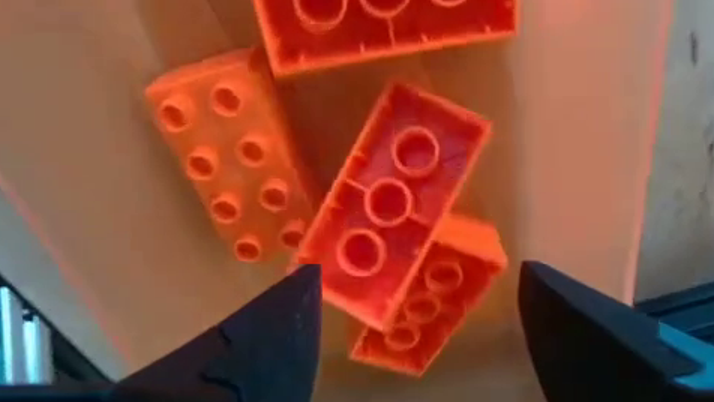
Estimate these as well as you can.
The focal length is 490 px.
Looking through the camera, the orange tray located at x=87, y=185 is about 18 centimetres away.
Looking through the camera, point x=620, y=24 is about 14 centimetres away.
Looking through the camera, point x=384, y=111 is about 13 centimetres away.
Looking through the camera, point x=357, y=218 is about 14 centimetres away.
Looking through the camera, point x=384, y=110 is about 13 centimetres away.
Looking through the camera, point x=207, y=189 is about 15 centimetres away.
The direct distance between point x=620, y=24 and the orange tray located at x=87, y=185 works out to 18 centimetres.
